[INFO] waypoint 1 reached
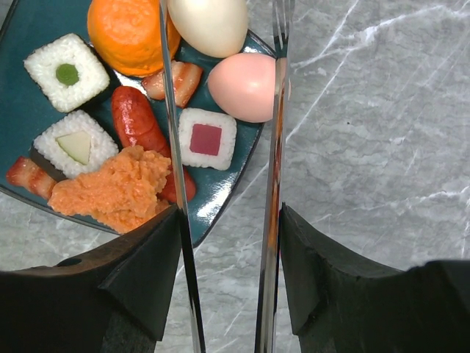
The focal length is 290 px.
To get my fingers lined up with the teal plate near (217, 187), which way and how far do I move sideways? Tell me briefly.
About 0.014 m to the left.
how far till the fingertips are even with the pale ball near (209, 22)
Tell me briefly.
The pale ball near (209, 22): 0.105 m.
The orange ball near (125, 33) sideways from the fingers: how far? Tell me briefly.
Best guess: 0.068 m to the left.
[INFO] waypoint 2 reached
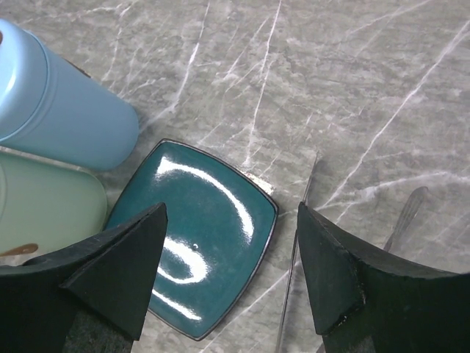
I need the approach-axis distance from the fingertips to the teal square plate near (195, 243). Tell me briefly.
0.069 m ahead.
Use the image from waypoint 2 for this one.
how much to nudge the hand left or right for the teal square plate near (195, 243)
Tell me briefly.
Just about 0.047 m to the left.
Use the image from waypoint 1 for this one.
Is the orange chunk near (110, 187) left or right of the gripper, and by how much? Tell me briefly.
My estimate is 0.072 m to the left.
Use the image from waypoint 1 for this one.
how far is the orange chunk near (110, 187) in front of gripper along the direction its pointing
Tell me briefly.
Close to 0.021 m.
